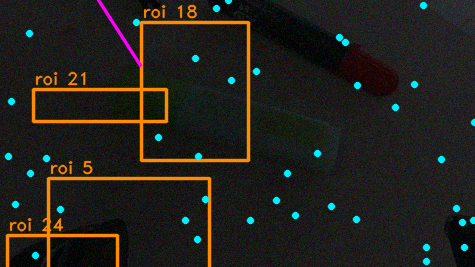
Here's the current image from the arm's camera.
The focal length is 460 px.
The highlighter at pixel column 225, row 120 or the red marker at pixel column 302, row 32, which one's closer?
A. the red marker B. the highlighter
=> B
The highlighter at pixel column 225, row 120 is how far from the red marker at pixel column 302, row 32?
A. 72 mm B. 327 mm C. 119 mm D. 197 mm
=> A
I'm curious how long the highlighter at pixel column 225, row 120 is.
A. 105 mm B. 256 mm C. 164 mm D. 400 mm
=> A
